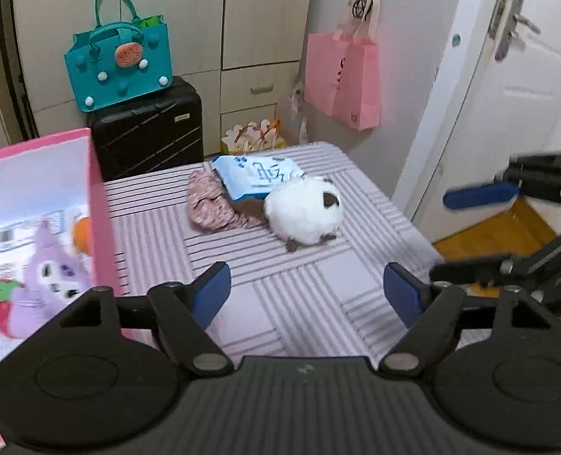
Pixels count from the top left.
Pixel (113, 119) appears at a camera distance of 79 centimeters.
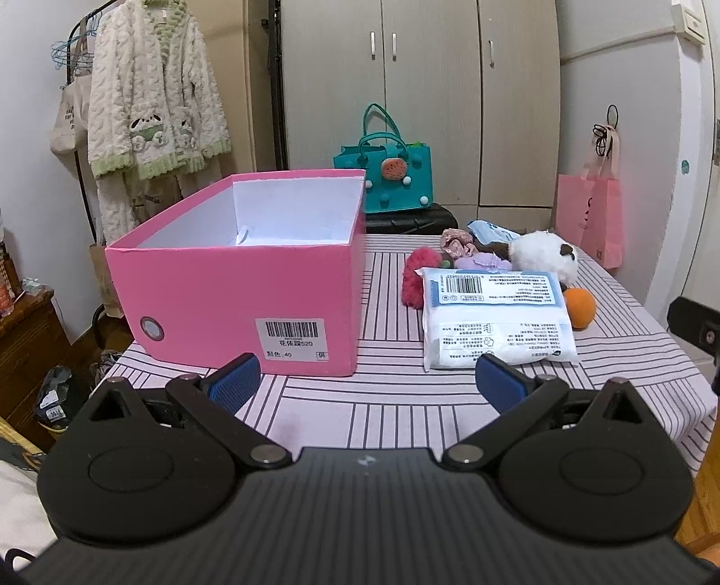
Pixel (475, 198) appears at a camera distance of 122 centimeters.
